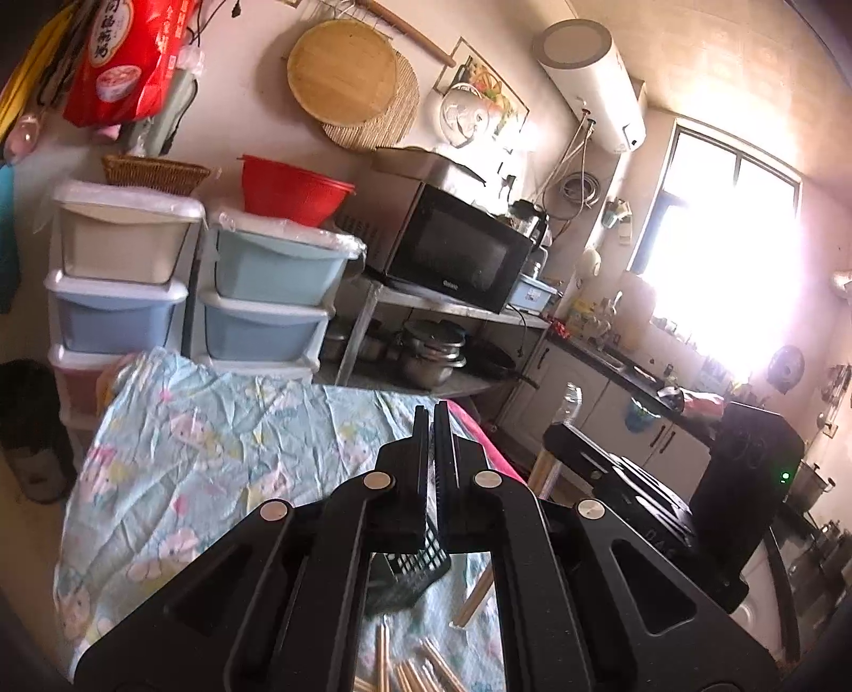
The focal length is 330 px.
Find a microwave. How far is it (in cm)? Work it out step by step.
Position in the image: (427, 239)
Endpoints: (410, 283), (451, 194)
Span in pixels = sqrt((451 - 410)^2 + (283 - 194)^2) = 98 px
True span: about 25.4 cm
Distance = focal length * true span / span in pixels = 330 * 25.4 / 98 = 85.5 cm
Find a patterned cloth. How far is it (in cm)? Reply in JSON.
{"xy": [190, 447], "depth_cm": 37.1}
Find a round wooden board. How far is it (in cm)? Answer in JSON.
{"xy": [341, 66], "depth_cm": 68.2}
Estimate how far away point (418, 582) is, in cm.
27.3
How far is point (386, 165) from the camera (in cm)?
87.2
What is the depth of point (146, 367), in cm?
42.3
